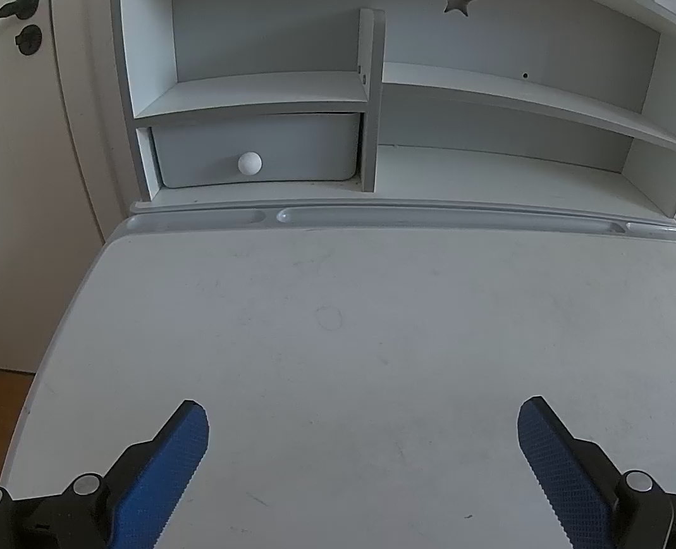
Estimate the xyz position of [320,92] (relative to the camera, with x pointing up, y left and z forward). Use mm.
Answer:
(191, 20, 377)

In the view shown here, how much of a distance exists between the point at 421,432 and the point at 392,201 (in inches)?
10.18

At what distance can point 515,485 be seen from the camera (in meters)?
0.181

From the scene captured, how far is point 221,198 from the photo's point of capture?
16.03 inches

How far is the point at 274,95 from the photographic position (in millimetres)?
369

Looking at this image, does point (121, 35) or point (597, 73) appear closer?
point (121, 35)

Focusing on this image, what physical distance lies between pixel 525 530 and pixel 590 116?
16.97 inches

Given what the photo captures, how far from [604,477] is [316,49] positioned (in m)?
0.509

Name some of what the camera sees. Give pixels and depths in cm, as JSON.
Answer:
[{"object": "glossy round knob", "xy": [250, 161], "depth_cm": 39.3}]

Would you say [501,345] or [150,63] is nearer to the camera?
[501,345]

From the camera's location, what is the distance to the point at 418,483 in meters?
0.186

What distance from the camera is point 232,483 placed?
18.5 cm

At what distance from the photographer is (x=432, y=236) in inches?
14.20

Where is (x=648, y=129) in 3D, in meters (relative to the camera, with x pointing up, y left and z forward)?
(0.208, -0.420, 0.380)

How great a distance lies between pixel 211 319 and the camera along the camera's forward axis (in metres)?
0.276

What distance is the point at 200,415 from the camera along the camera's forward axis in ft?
0.333

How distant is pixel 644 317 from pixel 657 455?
0.150 meters

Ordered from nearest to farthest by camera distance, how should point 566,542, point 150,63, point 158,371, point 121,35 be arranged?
point 566,542, point 158,371, point 121,35, point 150,63
